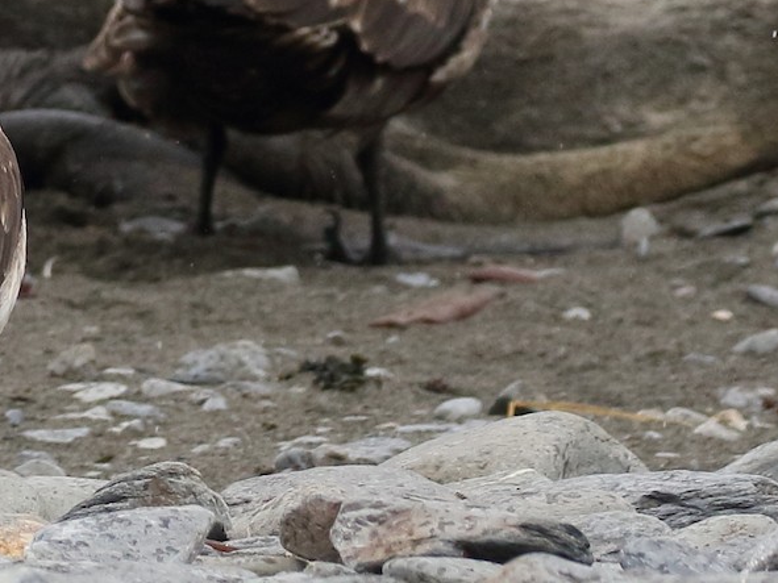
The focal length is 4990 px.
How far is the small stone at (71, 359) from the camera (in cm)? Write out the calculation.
Opposite edges: (47, 368), (96, 352)
True size ≈ 12.1 cm
Size in the image = √((96 − 47)² + (368 − 352)²) = 52 px
Distance = focal length × true size / size in the image = 4990 × 12.1 / 52 = 1161.1 cm
